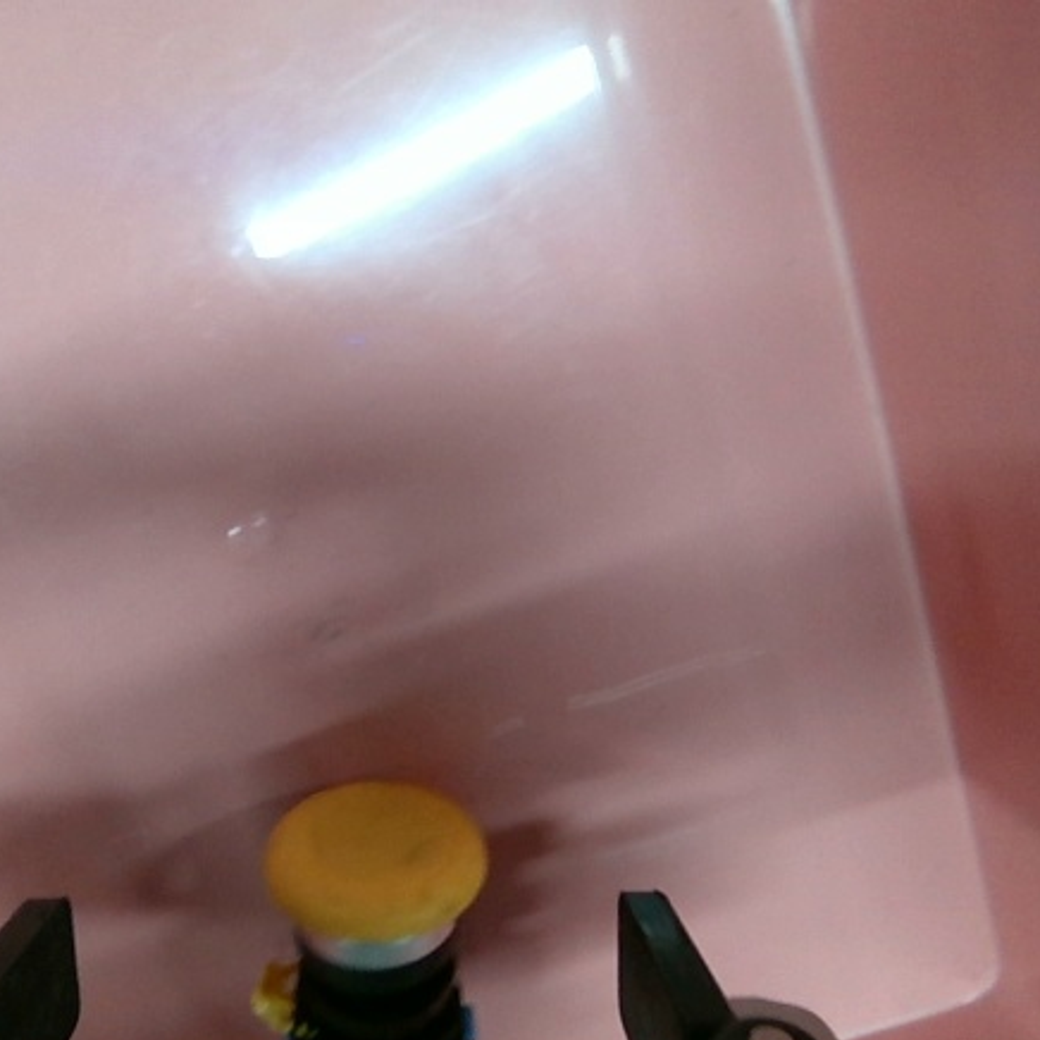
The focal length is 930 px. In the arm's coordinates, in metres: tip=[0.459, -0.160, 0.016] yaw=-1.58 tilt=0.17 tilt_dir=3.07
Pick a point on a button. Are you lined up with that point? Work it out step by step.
Button: at (375, 957)
Spot straight below the gripper: (348, 912)
Error right in the picture ≈ 0.005 m
Error up in the picture ≈ -0.009 m
Picture right, in the arm's axes = (cos(yaw), sin(yaw)) = (cos(-1.58), sin(-1.58)) = (-0.009, -1.000)
Picture up, in the arm's axes = (-sin(yaw), cos(yaw)) = (1.000, -0.009)
Move = error right × picture right + error up × picture up = 0.005 × (-0.009, -1.000) + (-0.009) × (1.000, -0.009) = (-0.009, -0.005) m
Goal = tip + move = (0.459, -0.160) + (-0.009, -0.005) = (0.450, -0.165) m
Distance to move = √((-0.009)² + (-0.005)²) = 0.010 m
Lined up (within 0.02 m)? 0.010 < 0.02, so yes
